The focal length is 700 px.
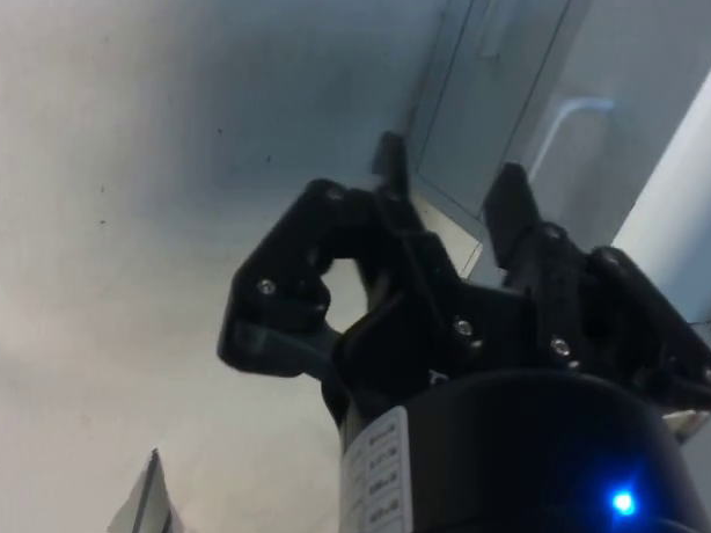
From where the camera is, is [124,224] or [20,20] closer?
[20,20]

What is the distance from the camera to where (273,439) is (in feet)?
2.65

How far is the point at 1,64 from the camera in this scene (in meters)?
0.36

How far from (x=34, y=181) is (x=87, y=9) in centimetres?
10.3

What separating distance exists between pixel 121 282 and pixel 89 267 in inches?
1.22

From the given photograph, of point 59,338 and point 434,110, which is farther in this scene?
point 434,110

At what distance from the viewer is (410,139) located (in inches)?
24.77

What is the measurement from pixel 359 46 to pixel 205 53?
0.425ft

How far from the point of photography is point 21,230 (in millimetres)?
422

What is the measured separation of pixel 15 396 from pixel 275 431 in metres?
0.34

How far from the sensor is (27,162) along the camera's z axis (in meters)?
0.40

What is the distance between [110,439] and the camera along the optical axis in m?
0.60

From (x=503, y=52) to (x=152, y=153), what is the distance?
26.7 centimetres

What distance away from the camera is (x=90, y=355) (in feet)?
1.72

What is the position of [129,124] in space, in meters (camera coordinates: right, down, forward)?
(-0.136, -0.085, 0.427)

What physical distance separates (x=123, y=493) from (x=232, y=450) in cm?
12.5

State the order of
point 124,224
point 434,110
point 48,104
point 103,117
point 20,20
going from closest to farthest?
1. point 20,20
2. point 48,104
3. point 103,117
4. point 124,224
5. point 434,110

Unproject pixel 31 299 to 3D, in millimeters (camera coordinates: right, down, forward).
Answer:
(-209, 21, 457)

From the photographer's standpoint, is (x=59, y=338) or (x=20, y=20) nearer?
(x=20, y=20)

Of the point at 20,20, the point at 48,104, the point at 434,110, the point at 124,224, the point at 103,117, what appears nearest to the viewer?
the point at 20,20

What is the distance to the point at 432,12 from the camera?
54.7cm

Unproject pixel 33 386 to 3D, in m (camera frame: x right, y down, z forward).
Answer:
(-0.230, 0.085, 0.504)

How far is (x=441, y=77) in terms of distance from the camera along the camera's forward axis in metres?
0.58
